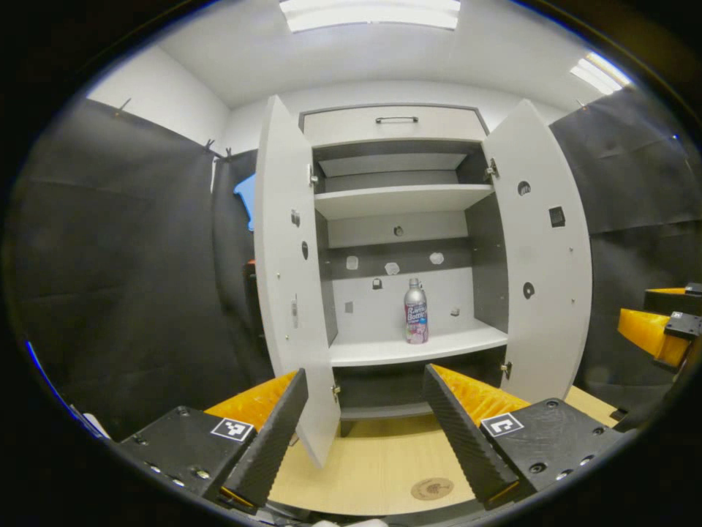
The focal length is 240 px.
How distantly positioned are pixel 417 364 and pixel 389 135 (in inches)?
32.29

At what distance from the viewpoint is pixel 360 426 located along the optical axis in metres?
0.57

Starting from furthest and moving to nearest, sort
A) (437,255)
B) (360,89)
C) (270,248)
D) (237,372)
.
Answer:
(360,89) → (237,372) → (437,255) → (270,248)

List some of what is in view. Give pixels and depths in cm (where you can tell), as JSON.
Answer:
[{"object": "handle", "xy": [396, 119], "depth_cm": 50.8}, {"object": "white cabinet", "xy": [404, 219], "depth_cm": 76.9}, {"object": "wooden table", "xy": [374, 468]}, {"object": "round brown coaster", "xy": [431, 488]}, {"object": "silver bottle", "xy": [415, 311], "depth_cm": 58.3}]

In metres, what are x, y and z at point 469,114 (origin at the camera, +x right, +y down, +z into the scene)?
(0.341, -0.506, 0.491)

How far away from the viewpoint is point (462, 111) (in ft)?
1.62

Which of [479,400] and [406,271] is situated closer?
[479,400]

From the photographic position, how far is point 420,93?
1.35m

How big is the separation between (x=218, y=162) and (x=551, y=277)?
146.1 cm

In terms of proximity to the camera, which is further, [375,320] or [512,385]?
[375,320]

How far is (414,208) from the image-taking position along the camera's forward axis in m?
0.71

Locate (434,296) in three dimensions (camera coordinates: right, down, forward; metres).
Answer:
(0.284, 0.129, 0.752)

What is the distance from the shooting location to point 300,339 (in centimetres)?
34.6

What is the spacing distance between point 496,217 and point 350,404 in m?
0.71

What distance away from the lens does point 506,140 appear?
380 millimetres

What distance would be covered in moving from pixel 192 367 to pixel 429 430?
2.985 ft

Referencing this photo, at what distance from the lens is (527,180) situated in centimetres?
35.2

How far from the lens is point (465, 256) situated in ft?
2.44
